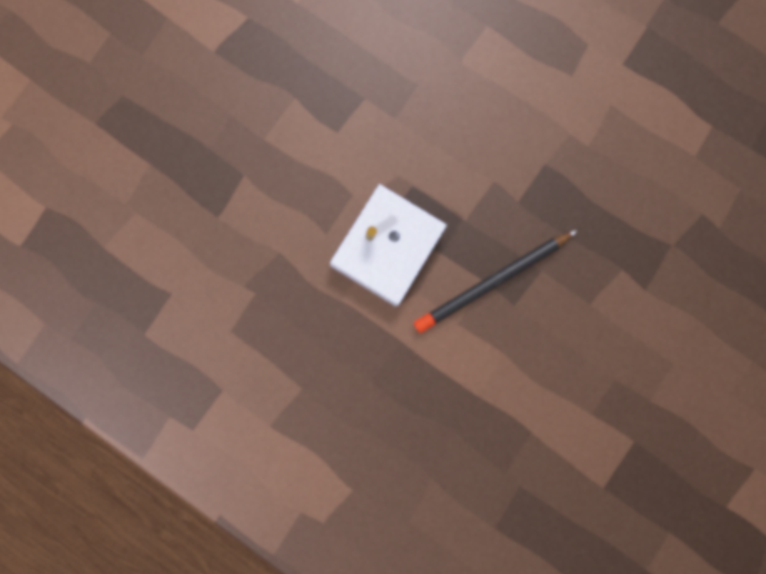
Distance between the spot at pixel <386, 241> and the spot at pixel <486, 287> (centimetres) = 7
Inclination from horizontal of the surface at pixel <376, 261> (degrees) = 0
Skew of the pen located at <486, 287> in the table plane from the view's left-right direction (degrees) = 31
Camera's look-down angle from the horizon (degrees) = 84
